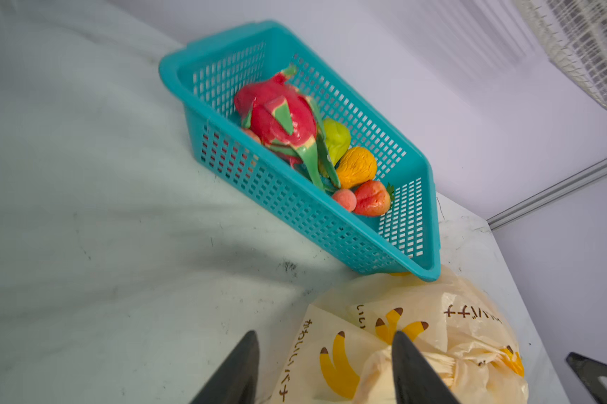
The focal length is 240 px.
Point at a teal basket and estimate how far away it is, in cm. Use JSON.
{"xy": [193, 82], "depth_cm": 24.0}
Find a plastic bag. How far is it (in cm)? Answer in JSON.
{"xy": [335, 383], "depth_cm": 17.5}
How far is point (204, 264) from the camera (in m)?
0.246
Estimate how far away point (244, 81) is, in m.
0.344
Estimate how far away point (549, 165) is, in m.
0.642
